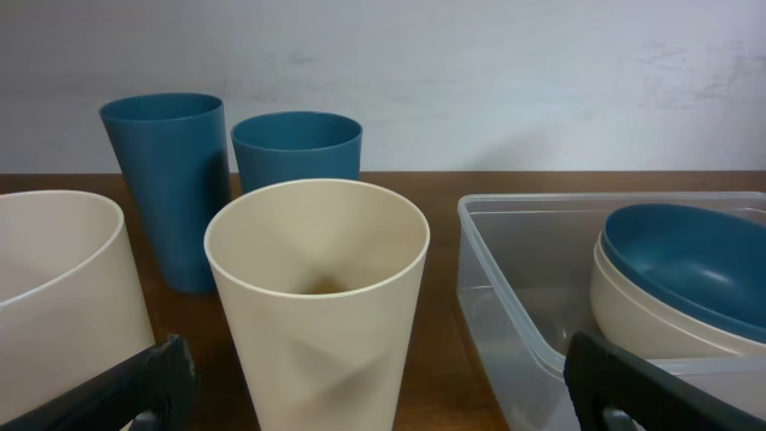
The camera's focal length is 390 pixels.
If we cropped this photo down to only its right half, would the part of the blue bowl located at (687,250) still be in it?
a. no b. yes
b
Relative to the blue cup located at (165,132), is steering to the right a move toward or away from it?
a. toward b. away from
b
Sweeping right in the camera image, does the gripper travel toward or away from the blue cup?
a. toward b. away from
b
